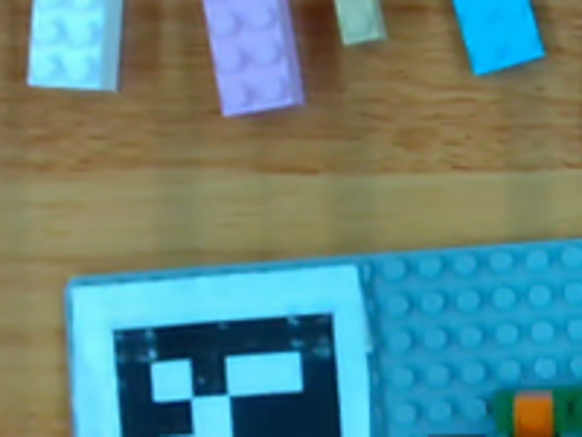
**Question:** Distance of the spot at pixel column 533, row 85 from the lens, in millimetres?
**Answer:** 288 millimeters

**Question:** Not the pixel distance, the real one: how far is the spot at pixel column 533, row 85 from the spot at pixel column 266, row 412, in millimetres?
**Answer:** 94 millimeters

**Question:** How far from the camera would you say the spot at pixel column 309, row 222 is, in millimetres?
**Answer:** 304 millimeters

